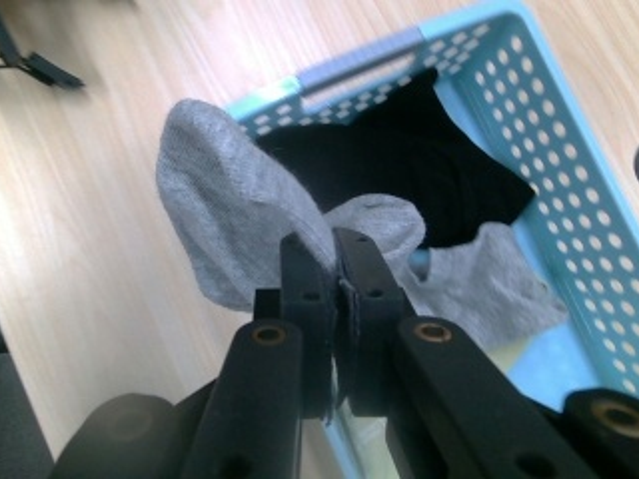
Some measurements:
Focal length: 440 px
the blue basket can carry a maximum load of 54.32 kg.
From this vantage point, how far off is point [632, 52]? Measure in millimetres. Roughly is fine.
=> 361 mm
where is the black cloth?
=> in the blue basket
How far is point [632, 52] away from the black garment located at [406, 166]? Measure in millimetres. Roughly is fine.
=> 210 mm
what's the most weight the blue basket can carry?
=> the blue basket can carry up to 54.32 kg.
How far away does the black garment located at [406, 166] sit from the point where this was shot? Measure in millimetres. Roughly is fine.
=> 321 mm
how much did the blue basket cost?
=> can't tell from the photo
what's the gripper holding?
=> a piece of grey fabric
